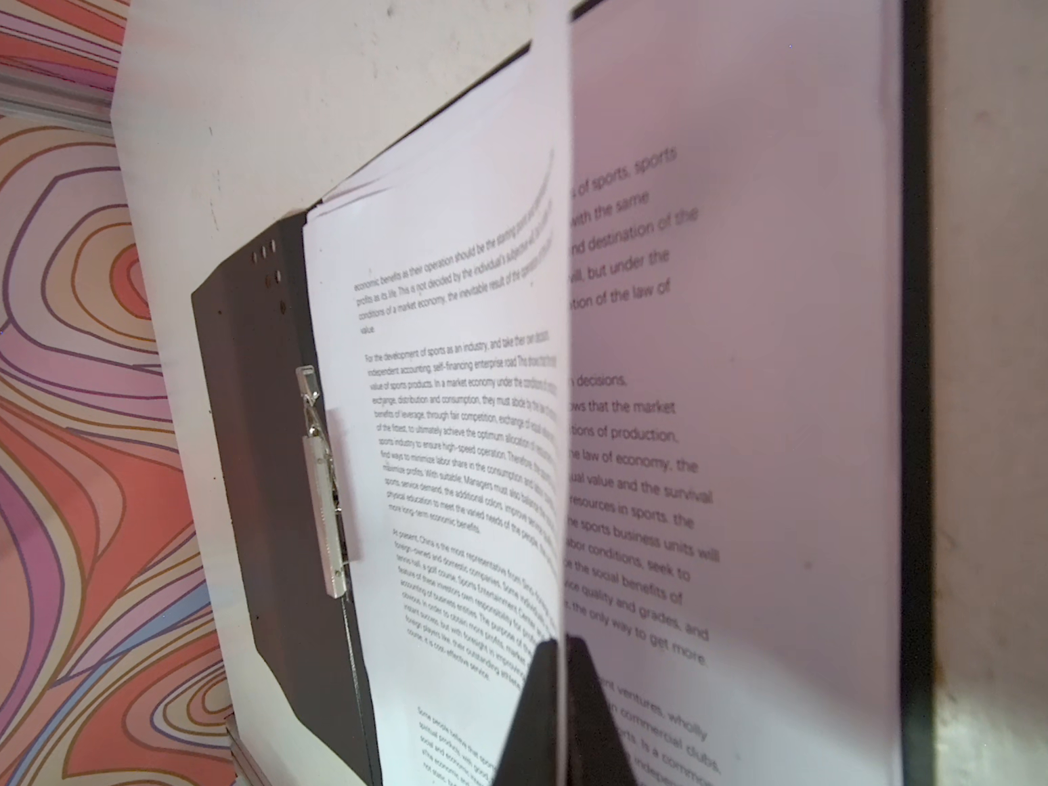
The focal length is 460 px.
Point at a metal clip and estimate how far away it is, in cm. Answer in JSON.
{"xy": [319, 464], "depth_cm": 23.0}
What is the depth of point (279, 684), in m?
0.371
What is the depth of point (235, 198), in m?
0.288
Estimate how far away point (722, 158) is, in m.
0.090
